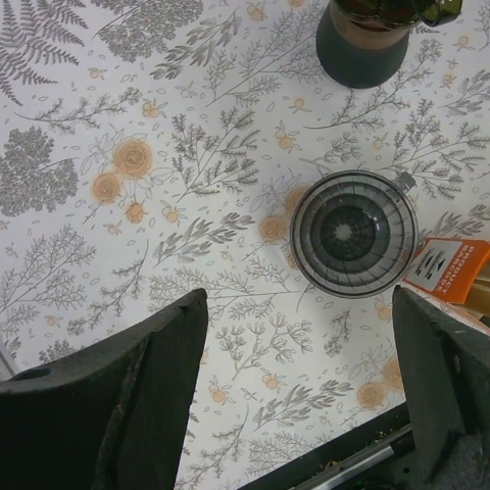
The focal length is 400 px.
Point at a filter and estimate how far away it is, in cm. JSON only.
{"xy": [353, 237], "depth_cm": 40.2}
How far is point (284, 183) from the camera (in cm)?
40.9
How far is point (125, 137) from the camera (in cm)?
40.6
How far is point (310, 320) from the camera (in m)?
0.416
